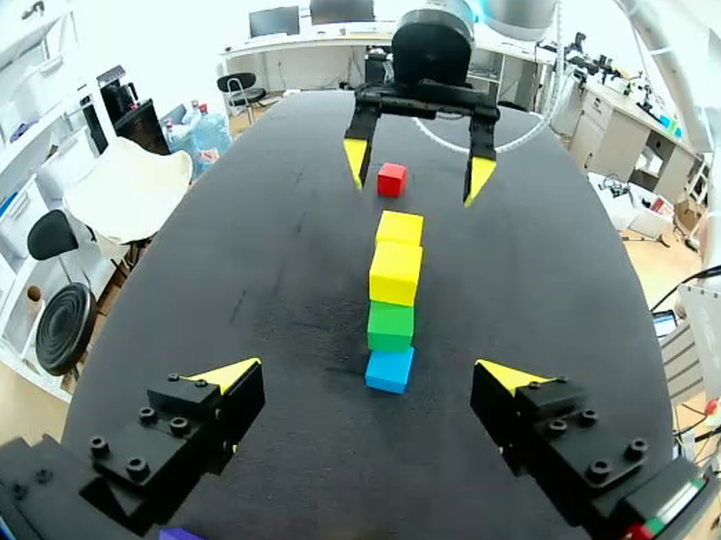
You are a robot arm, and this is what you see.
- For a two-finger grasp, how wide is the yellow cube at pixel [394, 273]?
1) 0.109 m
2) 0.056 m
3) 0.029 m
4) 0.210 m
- 3) 0.029 m
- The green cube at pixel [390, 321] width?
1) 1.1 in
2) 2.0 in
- 1) 1.1 in
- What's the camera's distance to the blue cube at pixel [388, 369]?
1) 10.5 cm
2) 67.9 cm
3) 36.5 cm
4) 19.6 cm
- 4) 19.6 cm
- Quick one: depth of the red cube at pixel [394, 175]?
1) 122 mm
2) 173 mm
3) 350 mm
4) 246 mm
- 3) 350 mm
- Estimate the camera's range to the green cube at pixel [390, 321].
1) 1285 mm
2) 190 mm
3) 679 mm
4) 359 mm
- 2) 190 mm
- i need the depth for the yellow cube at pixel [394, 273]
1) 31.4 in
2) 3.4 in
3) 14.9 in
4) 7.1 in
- 4) 7.1 in
